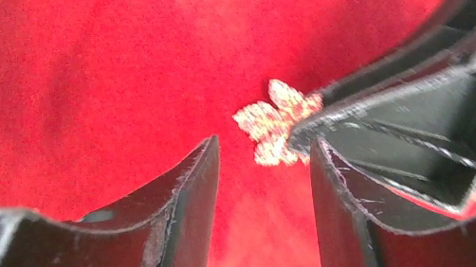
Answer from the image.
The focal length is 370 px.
the small brooch ahead of fingertips along the approach axis: 3.1 cm
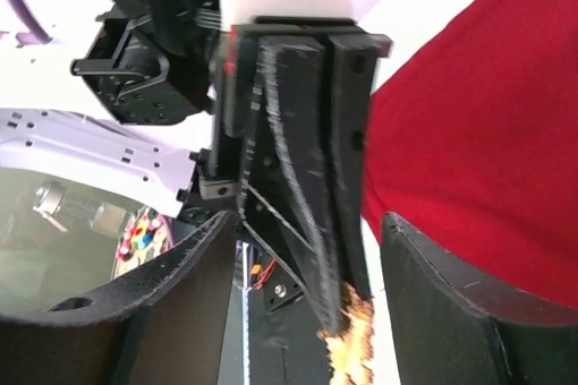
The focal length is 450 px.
the garment near (518, 142) ahead of fingertips along the approach axis: 17.0 cm
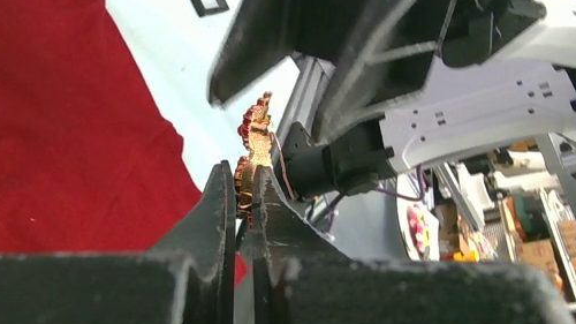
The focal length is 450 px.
the garment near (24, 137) ahead of fingertips along the approach axis: 11.9 cm
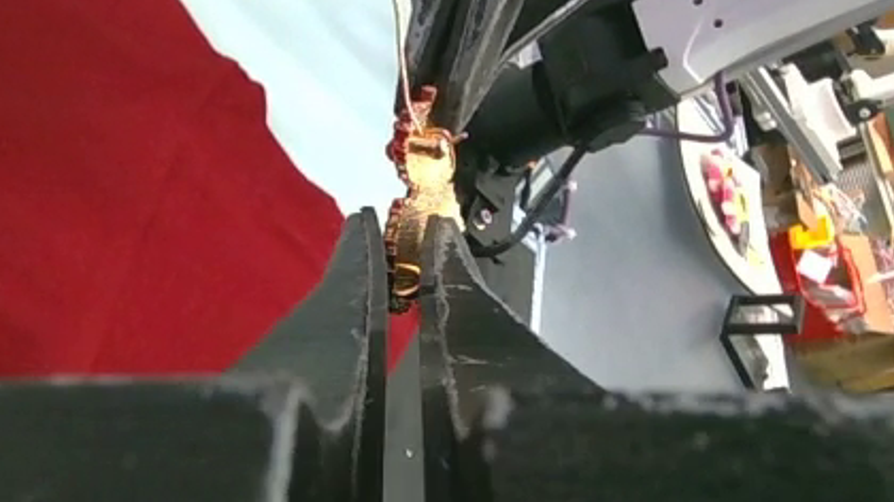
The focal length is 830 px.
the garment near (5, 171) ahead of fingertips along the approach axis: 11.0 cm
